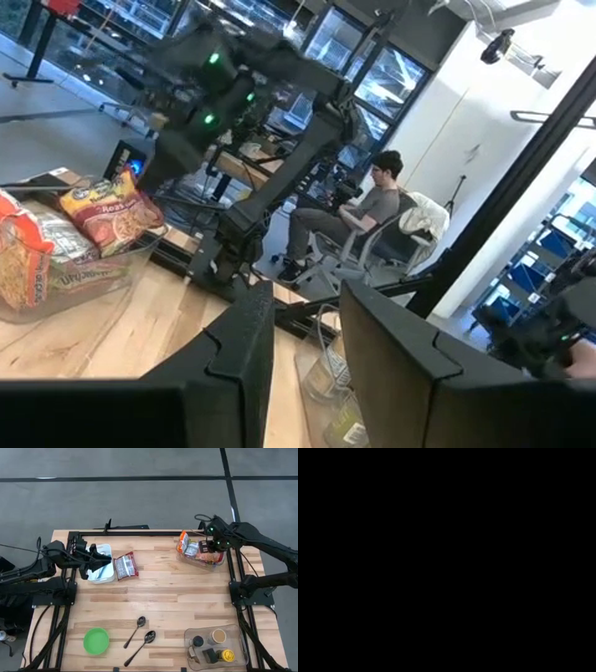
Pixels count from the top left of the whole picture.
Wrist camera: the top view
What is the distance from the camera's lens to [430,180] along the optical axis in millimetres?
4409

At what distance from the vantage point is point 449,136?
14.129ft

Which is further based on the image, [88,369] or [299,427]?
[299,427]

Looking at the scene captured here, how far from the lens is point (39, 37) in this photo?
4.20 m

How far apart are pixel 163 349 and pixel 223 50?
397 millimetres

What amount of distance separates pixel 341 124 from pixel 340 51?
3.72 metres

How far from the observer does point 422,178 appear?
173.41 inches

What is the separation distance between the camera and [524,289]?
4331 millimetres

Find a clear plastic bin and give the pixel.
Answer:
(26,293)

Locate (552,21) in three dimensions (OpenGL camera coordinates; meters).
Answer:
(2.264, 1.795, -3.691)

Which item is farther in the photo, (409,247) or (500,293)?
(500,293)

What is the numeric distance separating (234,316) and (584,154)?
15.840ft

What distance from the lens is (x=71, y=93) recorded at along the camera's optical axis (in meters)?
4.61

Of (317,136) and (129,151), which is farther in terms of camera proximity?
(129,151)

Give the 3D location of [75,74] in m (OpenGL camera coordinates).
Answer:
(-2.508, 1.678, -4.393)

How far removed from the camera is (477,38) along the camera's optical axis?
4052 millimetres

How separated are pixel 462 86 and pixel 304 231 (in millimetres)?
2792

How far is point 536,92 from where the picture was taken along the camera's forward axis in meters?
4.11
